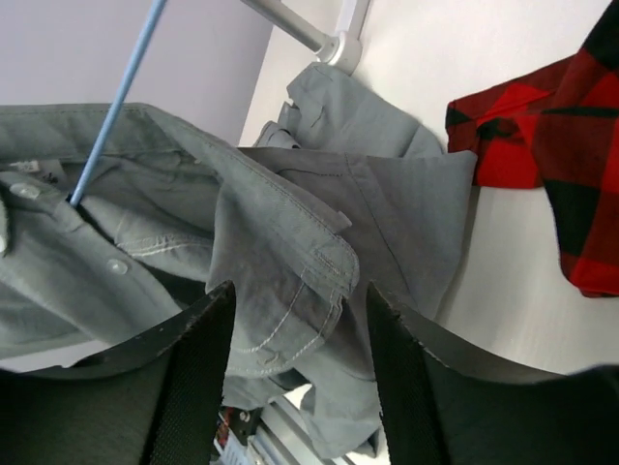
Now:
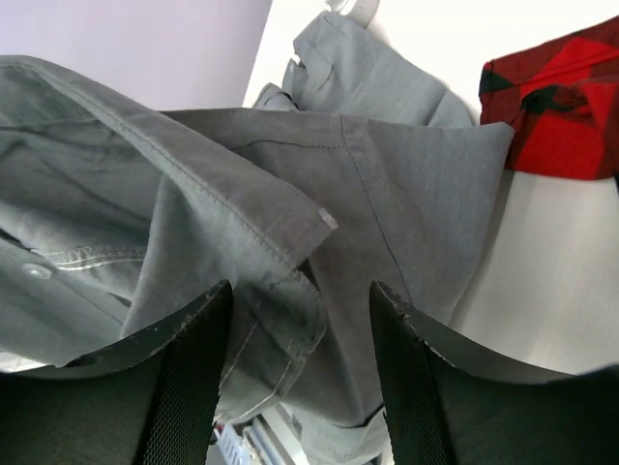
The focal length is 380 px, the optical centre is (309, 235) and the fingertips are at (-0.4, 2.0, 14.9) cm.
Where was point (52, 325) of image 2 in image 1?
[119, 314]
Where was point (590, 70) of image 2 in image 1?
[526, 106]
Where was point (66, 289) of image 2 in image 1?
[133, 285]
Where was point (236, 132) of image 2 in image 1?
[268, 163]
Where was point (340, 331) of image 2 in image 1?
[355, 308]
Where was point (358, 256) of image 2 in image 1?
[365, 253]
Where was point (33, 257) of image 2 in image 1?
[117, 253]
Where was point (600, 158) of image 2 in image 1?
[534, 171]
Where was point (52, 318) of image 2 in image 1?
[120, 309]
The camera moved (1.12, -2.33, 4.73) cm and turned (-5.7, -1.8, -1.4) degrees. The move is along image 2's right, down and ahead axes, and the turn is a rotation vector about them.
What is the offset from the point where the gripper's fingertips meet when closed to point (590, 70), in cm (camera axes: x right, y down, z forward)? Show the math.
Same point in image 1: (526, 106)
Lens distortion: small
Without the rotation = (526, 106) rotated by (5.7, 1.8, 1.4) degrees = (555, 65)
Shift in x = 555 − 590 = -35 px
Pixels from centre = 555 − 309 = 246 px
Depth = (focal length × move right − pixels from centre × move ahead) ÷ shift = (380 × 1.12 − 246 × 4.73) ÷ (-35) = (425.6 − 1163.58) ÷ (-35) = -737.98 ÷ (-35) = 21.1 cm
Right of the camera ≈ 15.9 cm
Down from the camera ≈ -9.3 cm
From the fingertips = (right, down, depth) − fingertips = (15.9, -9.3, 21.1) − (-0.4, 2.0, 14.9) = (16.3, -11.3, 6.2) cm
Between the fingers? no
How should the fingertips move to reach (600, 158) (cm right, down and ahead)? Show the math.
Same point in image 1: (534, 171)
Lens distortion: small
Without the rotation = (534, 171) rotated by (5.7, 1.8, 1.4) degrees = (558, 136)
Shift in x = 558 − 600 = -42 px
Pixels from centre = 558 − 309 = 249 px
Depth = (focal length × move right − pixels from centre × move ahead) ÷ shift = (380 × 1.12 − 249 × 4.73) ÷ (-42) = (425.6 − 1177.77) ÷ (-42) = -752.17 ÷ (-42) = 17.9 cm
Right of the camera ≈ 13.9 cm
Down from the camera ≈ -3.7 cm
From the fingertips = (right, down, depth) − fingertips = (13.9, -3.7, 17.9) − (-0.4, 2.0, 14.9) = (14.3, -5.7, 3.0) cm
Between the fingers? no
